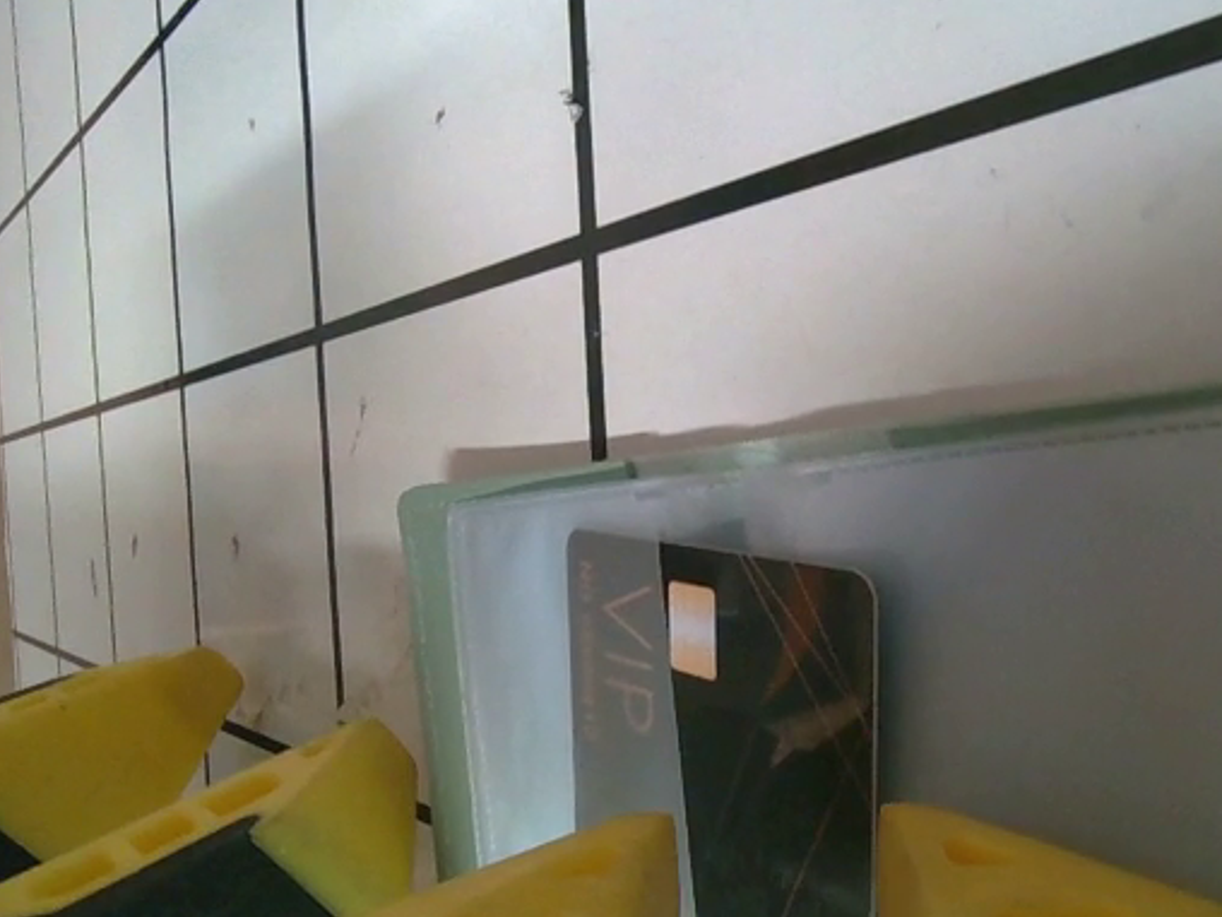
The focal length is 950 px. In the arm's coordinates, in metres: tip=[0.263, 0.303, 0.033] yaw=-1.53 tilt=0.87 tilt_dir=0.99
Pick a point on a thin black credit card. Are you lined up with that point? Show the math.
Thin black credit card: pixel (746, 653)
Spot straight below the gripper: (856, 827)
Error right in the image ≈ -0.014 m
Error up in the image ≈ 0.018 m
Image right, in the arm's axes = (cos(yaw), sin(yaw)) = (cos(-1.53), sin(-1.53)) = (0.041, -0.999)
Image up, in the arm's axes = (-sin(yaw), cos(yaw)) = (0.999, 0.041)
Move = error right × image right + error up × image up = -0.014 × (0.041, -0.999) + 0.018 × (0.999, 0.041) = (0.017, 0.015) m
Goal = tip + move = (0.263, 0.303) + (0.017, 0.015) = (0.280, 0.318) m
Distance to move = √(0.017² + 0.015²) = 0.023 m
Lined up (within 0.02 m)? 0.023 ≥ 0.02, so no
